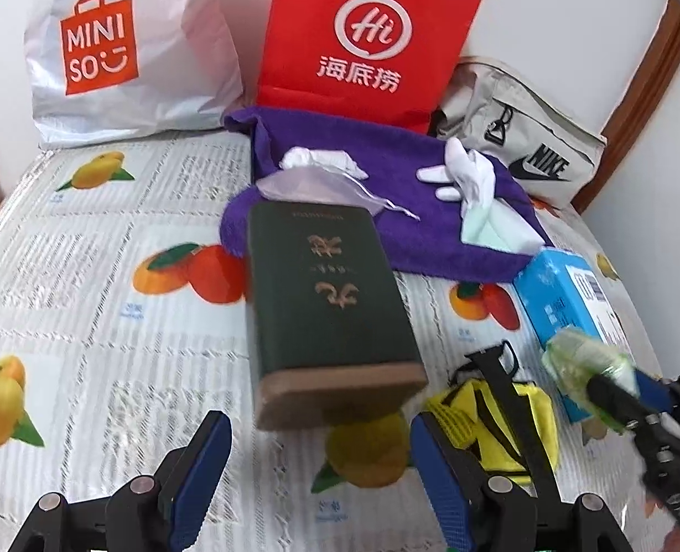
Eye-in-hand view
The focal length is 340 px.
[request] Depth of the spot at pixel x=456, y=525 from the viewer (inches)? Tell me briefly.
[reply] Relative to the camera, the spot at pixel x=456, y=525 sits at a depth of 2.5 in.
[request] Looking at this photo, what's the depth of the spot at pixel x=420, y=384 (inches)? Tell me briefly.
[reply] In this image, the depth of the spot at pixel x=420, y=384 is roughly 6.0 in.
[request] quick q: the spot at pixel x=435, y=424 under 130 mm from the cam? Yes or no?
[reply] yes
